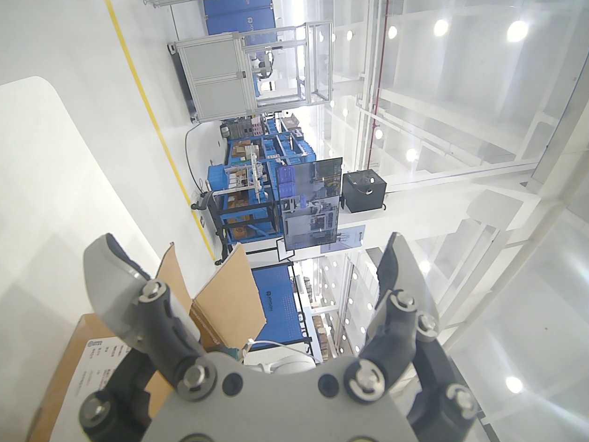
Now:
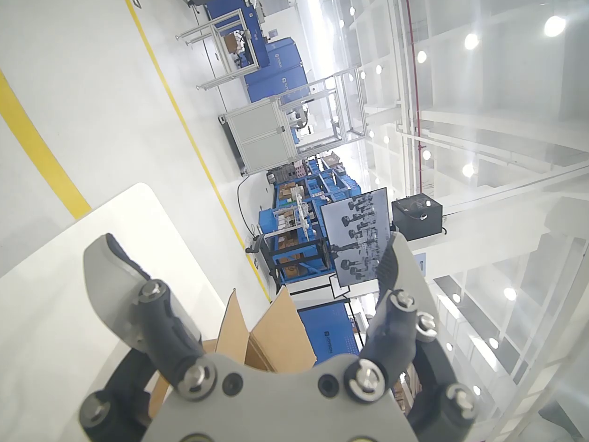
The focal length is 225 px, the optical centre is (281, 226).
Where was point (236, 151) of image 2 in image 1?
[187, 91]
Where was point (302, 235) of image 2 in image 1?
[254, 197]
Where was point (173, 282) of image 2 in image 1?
[88, 229]
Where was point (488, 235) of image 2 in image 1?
[418, 216]
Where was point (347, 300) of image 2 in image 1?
[291, 263]
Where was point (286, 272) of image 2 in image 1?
[233, 232]
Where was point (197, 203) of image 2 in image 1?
[133, 144]
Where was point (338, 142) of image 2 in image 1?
[301, 102]
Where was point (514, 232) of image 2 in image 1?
[439, 215]
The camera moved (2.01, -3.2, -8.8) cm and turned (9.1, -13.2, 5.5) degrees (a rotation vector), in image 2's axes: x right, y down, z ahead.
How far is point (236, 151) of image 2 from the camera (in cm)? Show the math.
In image 1: (187, 91)
Lens distortion: small
With the camera's turn undone = (187, 91) rotated by (-9.1, 13.2, -5.5) degrees = (239, 149)
Shift in x = 239 - 236 = 3 px, too small to triangulate
Estimated depth: about 371.0 cm
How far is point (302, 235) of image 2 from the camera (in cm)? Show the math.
In image 1: (254, 197)
Lens distortion: small
With the camera's turn undone = (254, 197) rotated by (-9.1, 13.2, -5.5) degrees = (305, 233)
Shift in x = 305 - 302 = 3 px, too small to triangulate
Estimated depth: about 383.9 cm
